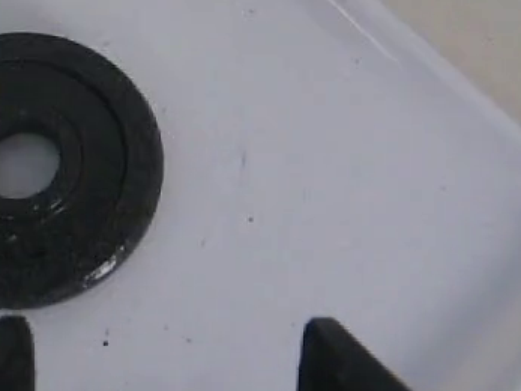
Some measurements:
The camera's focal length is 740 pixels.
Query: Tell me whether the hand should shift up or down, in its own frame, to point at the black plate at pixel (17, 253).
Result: down
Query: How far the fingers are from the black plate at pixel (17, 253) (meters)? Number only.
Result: 0.121
